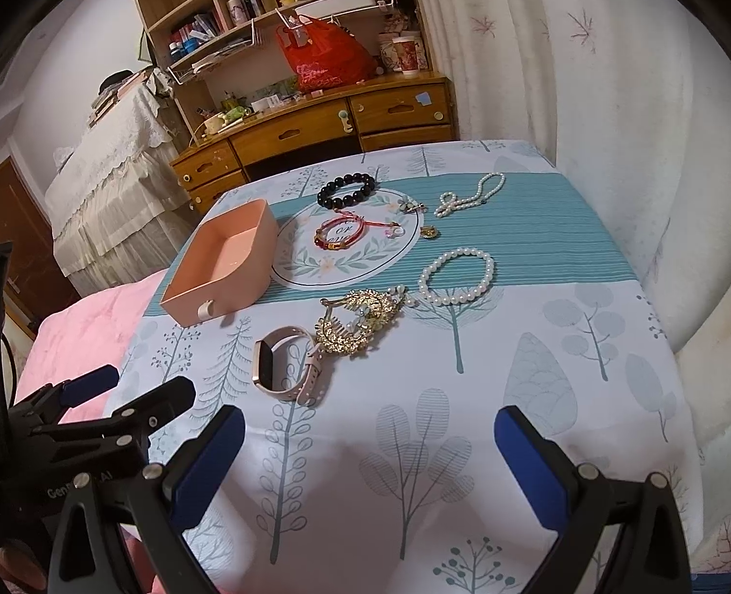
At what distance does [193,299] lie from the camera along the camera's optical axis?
0.298 m

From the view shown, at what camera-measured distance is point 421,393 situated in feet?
0.678

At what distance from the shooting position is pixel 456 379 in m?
0.206

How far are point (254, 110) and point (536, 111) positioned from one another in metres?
1.199

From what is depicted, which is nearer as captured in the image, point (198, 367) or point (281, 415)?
point (281, 415)

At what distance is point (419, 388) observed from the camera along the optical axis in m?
0.210

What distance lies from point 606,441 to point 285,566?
243mm

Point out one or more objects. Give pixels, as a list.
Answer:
- beaded pearl bracelet (456, 275)

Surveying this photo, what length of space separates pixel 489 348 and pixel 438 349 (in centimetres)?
4.1

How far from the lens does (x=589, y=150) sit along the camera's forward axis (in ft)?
0.876

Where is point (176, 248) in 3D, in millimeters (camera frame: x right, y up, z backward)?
(-931, 258, -1245)

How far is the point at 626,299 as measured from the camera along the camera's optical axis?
0.204m

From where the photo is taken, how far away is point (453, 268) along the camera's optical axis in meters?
0.280

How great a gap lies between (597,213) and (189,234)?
1.552 meters

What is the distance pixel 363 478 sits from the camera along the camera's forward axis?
6.85 inches

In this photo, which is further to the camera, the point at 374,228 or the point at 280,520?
the point at 374,228

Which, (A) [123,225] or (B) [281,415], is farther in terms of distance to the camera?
(A) [123,225]

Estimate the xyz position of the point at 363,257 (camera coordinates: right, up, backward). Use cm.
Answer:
(-0.2, 4.3, -32.2)
